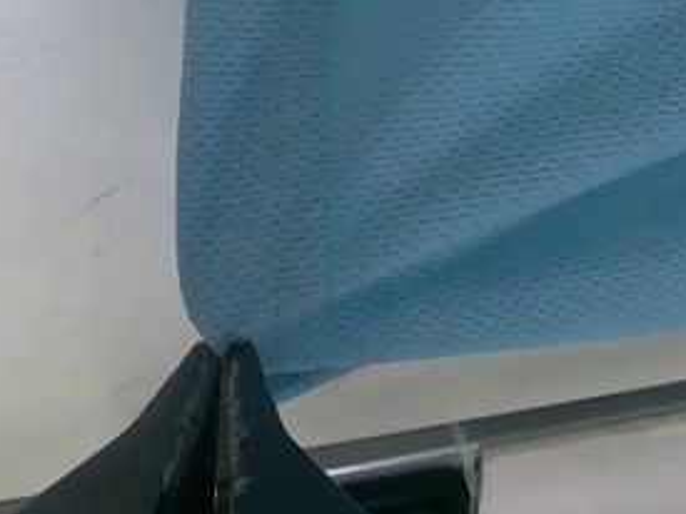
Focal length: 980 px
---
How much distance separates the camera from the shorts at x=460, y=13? 176 mm
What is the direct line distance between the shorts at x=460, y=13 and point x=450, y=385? 169 mm
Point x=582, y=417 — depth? 348 mm
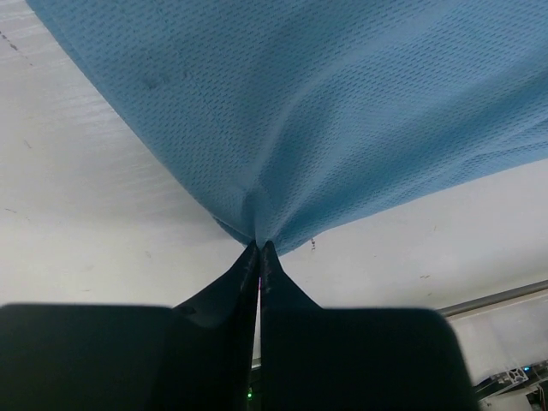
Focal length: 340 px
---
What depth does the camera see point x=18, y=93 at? 94 mm
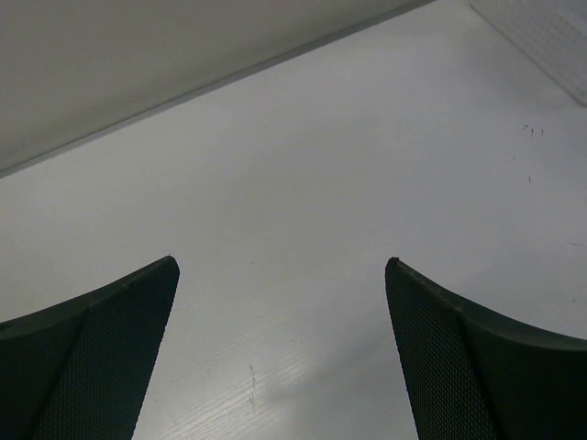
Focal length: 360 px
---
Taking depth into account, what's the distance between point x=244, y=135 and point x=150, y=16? 185 mm
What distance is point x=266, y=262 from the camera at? 440 mm
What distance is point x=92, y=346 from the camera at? 87 mm
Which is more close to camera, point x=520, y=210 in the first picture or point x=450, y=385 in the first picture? point x=520, y=210 in the first picture
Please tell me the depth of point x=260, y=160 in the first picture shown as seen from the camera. 171 mm
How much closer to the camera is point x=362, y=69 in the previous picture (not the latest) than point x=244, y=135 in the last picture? 416 mm
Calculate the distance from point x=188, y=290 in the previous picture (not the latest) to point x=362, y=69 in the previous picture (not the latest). 148 mm
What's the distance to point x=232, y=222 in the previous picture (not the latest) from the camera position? 145 mm
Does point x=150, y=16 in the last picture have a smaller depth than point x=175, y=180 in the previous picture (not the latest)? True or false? false
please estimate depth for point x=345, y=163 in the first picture 177 mm
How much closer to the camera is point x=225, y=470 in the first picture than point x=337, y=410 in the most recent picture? 274 mm
